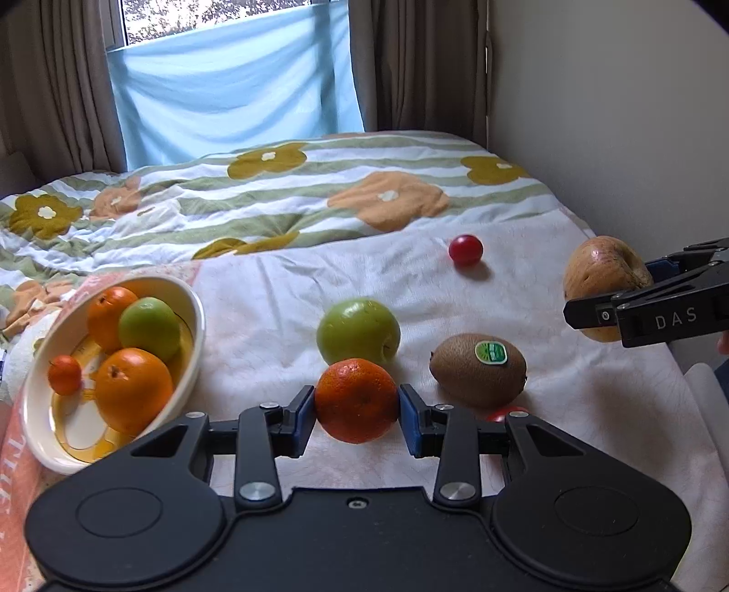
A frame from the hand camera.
the spot at [253, 486] observed depth:
6 centimeters.
the spot at [355, 40] minus the spot at [444, 323] depth:
74 centimeters.
camera depth of the spot at [207, 130]:
125 centimeters.
d(the spot at [444, 323], the spot at [207, 130]):
149 centimeters.
